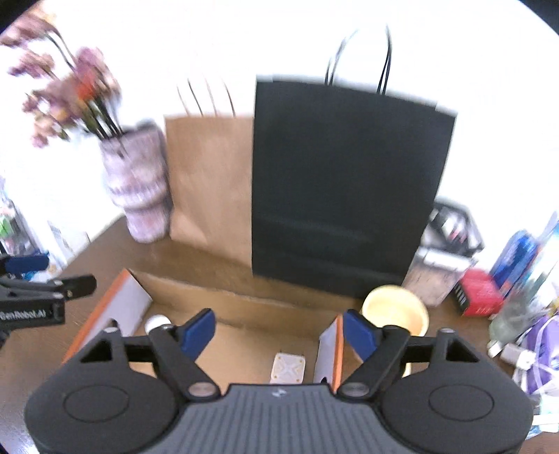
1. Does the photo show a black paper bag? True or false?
True
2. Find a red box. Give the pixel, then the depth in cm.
(x=477, y=292), 38.4 cm
